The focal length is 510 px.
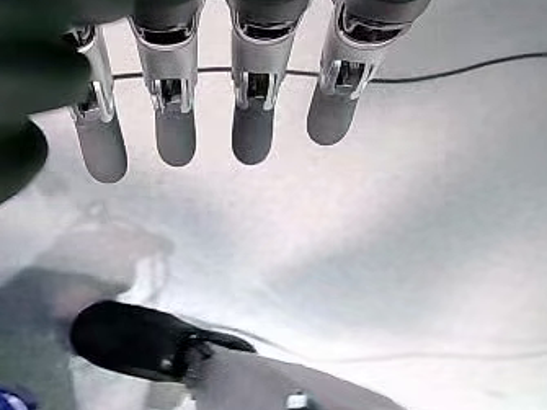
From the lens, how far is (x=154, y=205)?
0.540 metres

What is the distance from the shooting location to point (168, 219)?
21.25 inches

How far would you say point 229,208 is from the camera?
0.560 metres

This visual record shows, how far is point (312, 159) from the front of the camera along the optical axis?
0.593 m

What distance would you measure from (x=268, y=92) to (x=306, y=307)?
1.364 ft

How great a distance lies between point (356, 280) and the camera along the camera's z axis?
571mm

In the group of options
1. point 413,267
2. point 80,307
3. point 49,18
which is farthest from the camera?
point 413,267

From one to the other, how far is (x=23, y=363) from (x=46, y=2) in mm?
501

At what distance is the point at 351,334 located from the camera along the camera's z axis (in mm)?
557

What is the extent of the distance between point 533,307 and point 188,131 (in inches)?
21.92

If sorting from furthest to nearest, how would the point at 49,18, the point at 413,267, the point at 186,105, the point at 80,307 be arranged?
the point at 413,267, the point at 80,307, the point at 186,105, the point at 49,18

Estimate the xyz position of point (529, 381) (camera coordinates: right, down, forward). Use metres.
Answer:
(0.284, 0.200, 0.601)

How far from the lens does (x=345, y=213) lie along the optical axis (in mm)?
586

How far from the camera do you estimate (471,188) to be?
0.629m

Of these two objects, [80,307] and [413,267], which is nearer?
[80,307]

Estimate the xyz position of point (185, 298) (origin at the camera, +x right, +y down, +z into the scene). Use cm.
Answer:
(-9.1, 9.7, 52.4)

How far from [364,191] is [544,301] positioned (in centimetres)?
23.9

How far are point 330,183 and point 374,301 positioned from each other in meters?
0.137

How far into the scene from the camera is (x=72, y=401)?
46.3cm

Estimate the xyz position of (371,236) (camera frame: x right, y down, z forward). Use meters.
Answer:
(0.106, 0.036, 0.586)

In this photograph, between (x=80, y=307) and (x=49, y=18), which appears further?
(x=80, y=307)

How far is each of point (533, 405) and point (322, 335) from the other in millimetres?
256

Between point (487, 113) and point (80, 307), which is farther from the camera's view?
point (487, 113)
